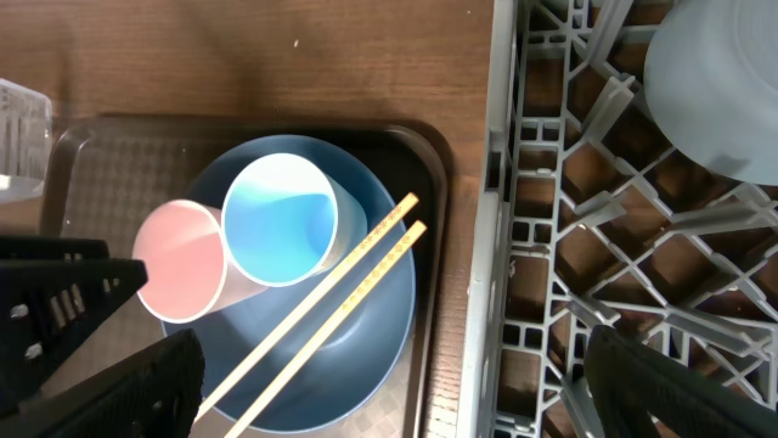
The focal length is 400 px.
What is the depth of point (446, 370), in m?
0.278
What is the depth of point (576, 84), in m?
0.265
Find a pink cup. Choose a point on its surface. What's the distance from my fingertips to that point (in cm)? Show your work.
Where the fingertips would meet: at (384, 361), depth ≈ 9.5 cm
Pink cup: at (196, 285), depth ≈ 24.1 cm
Forward = object depth − fingertip depth = 24.1 − 9.5 = 14.6 cm
Right of the fingertips ≈ -11.6 cm
Down from the fingertips ≈ 0.7 cm
Total distance = √(forward² + right² + down²) = √(14.6² + (-11.6)² + 0.7²) = 18.7 cm
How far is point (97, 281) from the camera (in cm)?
21.0
